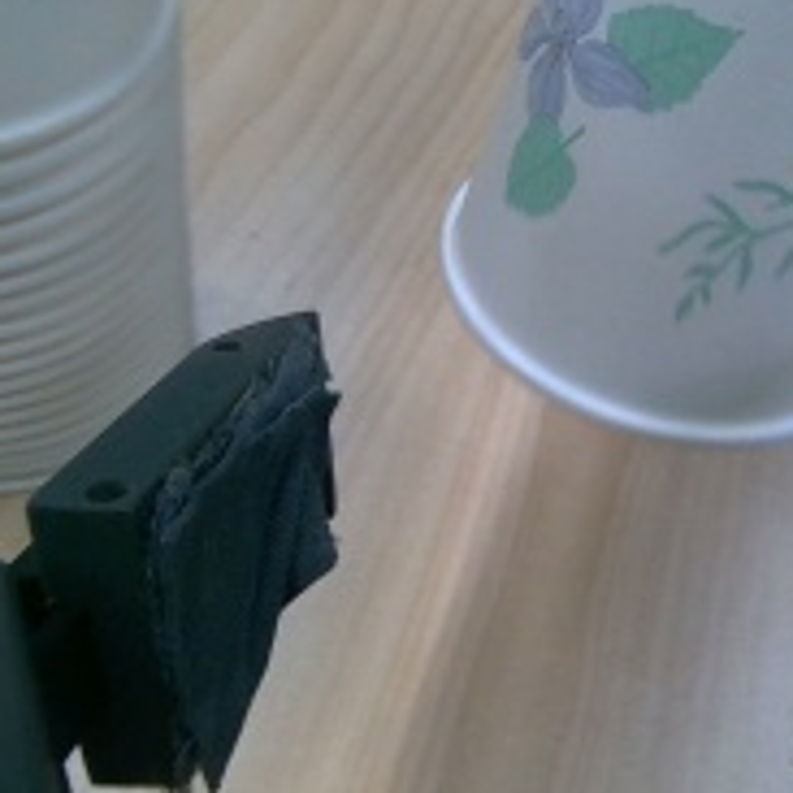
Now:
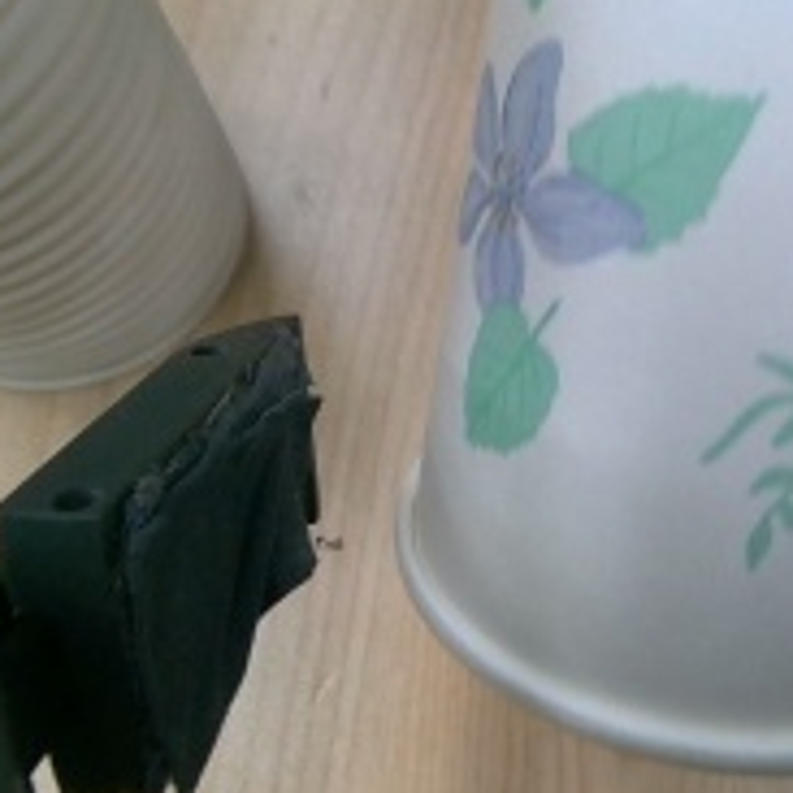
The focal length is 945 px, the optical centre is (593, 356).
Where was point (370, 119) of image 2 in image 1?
[324, 317]
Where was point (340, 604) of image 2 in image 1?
hidden
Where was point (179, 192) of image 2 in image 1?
[146, 327]
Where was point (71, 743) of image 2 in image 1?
on the gripper
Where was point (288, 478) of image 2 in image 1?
on the gripper
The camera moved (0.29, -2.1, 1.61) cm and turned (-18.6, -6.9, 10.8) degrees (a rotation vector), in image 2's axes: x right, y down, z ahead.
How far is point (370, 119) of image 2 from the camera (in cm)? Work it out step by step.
In image 1: (324, 317)
Lens distortion: small
Without the rotation = (324, 317) rotated by (18.6, 6.9, -10.8) degrees = (399, 45)
Parallax in y = 45 − 119 = -74 px
Pixels from centre = 45 − 356 = -311 px
Depth = (focal length × move down − pixels from centre × move ahead) / parallax = (945 × (-2.1) − (-311) × 1.61) / (-74) = (-1984.5 − (-500.71)) / (-74) = -1483.79 / (-74) = 20.1 cm
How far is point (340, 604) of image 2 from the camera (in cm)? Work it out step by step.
In image 1: hidden, so can't triangulate
Estimated depth ≈ 17.7 cm
